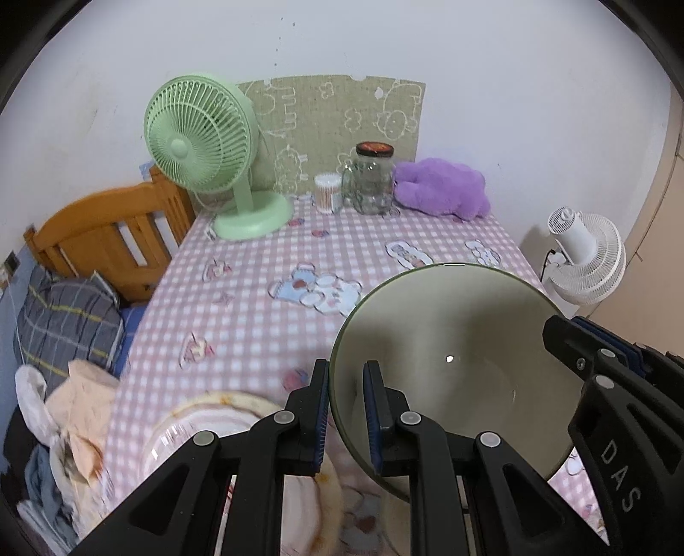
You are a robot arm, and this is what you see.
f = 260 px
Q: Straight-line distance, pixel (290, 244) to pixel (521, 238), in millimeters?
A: 724 mm
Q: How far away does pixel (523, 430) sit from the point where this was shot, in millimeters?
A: 107 mm
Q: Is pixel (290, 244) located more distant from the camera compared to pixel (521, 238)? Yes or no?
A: no
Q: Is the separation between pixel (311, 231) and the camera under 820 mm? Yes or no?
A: yes
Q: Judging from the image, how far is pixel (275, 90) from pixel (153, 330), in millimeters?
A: 499 mm
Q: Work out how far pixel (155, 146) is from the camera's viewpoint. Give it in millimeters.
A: 278 mm
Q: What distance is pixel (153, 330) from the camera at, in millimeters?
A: 326 mm
